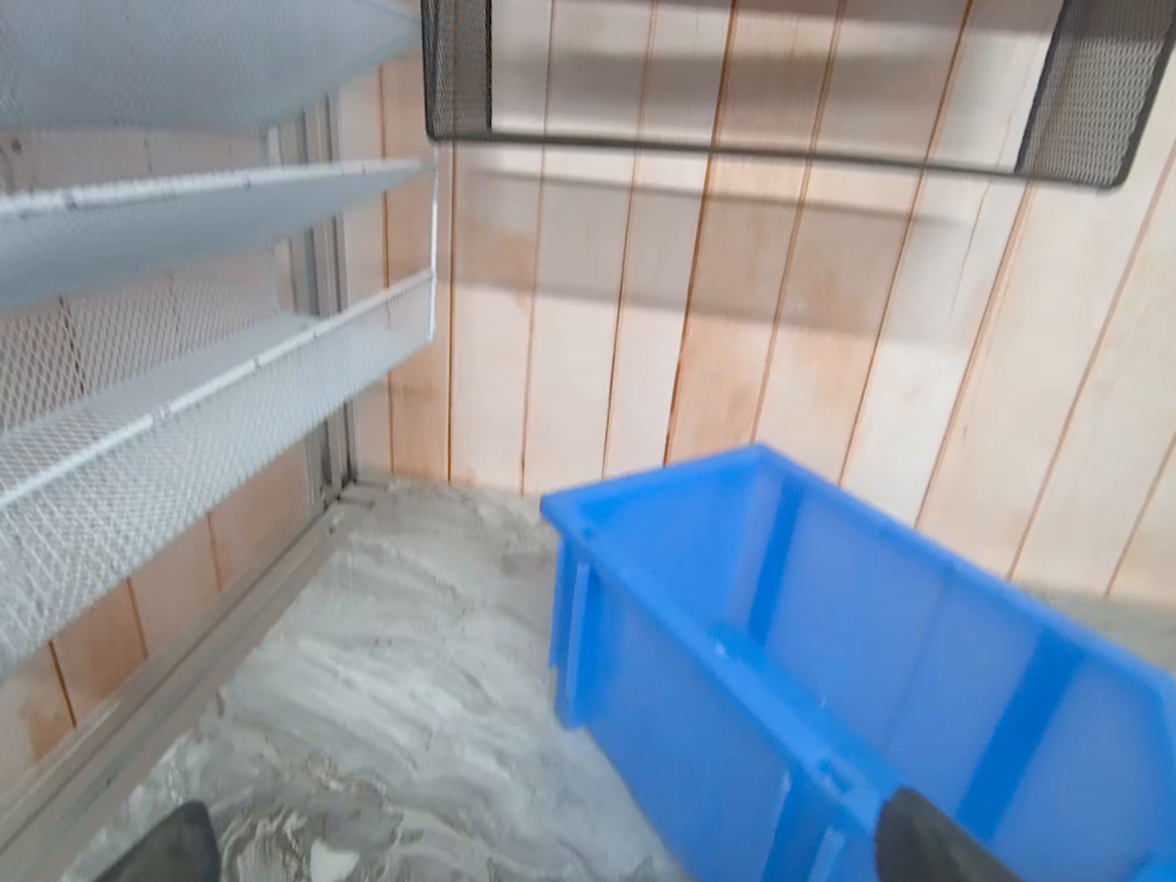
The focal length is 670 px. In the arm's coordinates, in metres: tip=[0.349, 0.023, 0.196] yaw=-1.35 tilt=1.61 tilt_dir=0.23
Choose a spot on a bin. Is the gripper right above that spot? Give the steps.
Bin: pixel (829, 623)
Where the gripper would land: below the image
Offset right in the image: about 0.161 m
Offset up in the image: about 0.224 m
Image right, in the arm's axes = (cos(yaw), sin(yaw)) = (cos(-1.35), sin(-1.35)) = (0.219, -0.976)
Image up, in the arm's axes = (-sin(yaw), cos(yaw)) = (0.976, 0.219)
Move = offset right * image right + offset up * image up = 0.161 * (0.219, -0.976) + 0.224 * (0.976, 0.219) = (0.254, -0.108) m
Target = tip + move = (0.349, 0.023) + (0.254, -0.108) = (0.603, -0.085) m
Length of the move = sqrt(0.254^2 + (-0.108)^2) = 0.276 m
Lined up (within 0.02 m)? 0.276 >= 0.02, so no
